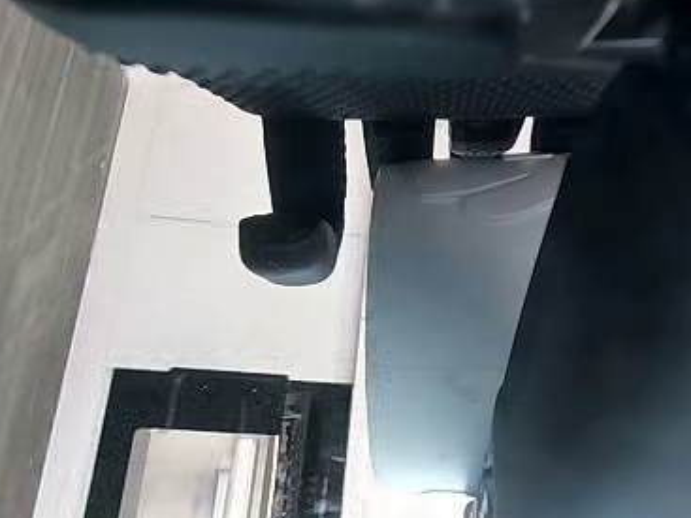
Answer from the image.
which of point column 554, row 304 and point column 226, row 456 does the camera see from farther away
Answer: point column 226, row 456
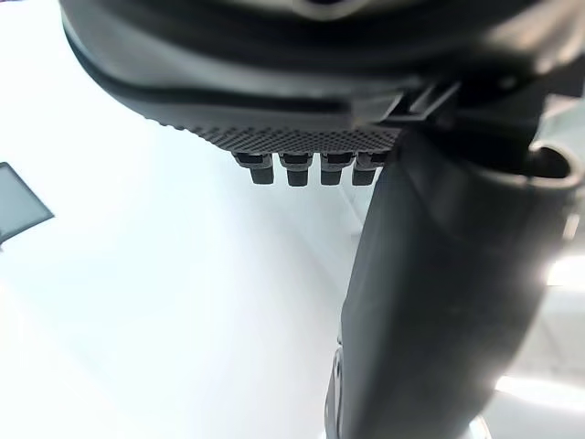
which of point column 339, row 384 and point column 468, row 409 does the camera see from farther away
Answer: point column 339, row 384
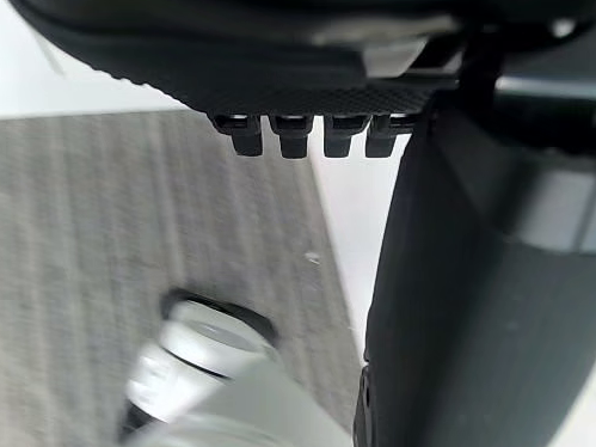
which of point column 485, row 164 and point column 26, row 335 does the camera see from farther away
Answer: point column 26, row 335
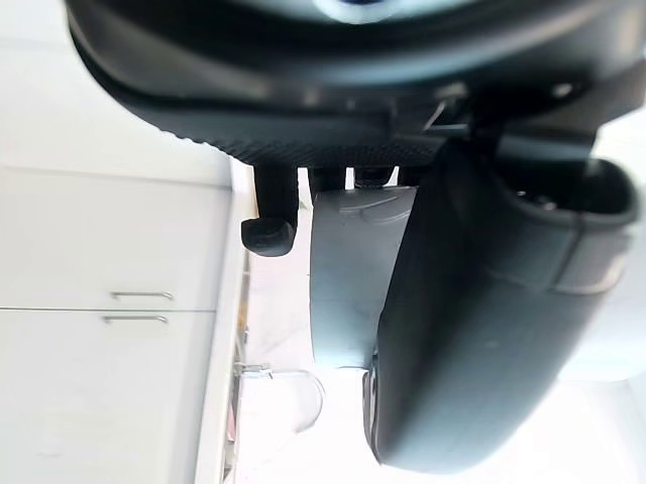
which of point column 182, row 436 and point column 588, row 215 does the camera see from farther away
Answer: point column 182, row 436
